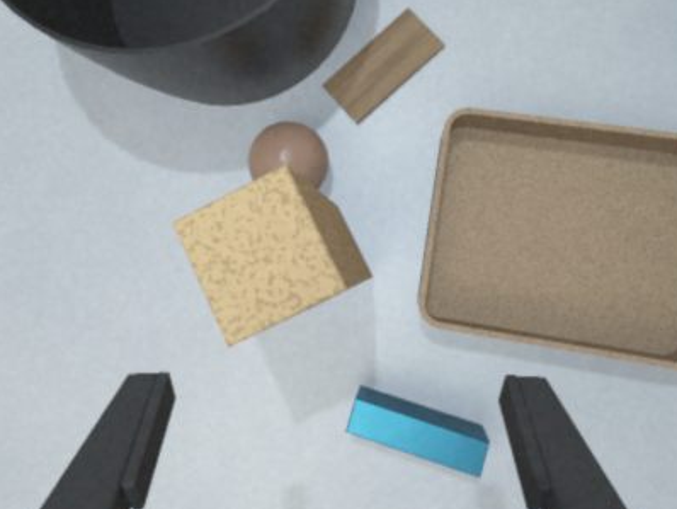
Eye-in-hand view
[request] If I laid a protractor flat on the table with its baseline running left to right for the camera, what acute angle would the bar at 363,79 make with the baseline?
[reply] ~41°
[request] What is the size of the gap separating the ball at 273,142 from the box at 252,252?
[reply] ~0.009 metres
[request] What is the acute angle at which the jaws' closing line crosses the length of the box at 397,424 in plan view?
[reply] ~16°
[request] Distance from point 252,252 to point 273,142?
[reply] ~0.111 metres
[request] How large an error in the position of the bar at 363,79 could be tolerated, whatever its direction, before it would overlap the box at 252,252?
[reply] ~0.047 metres
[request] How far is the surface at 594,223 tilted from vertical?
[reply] ~90°
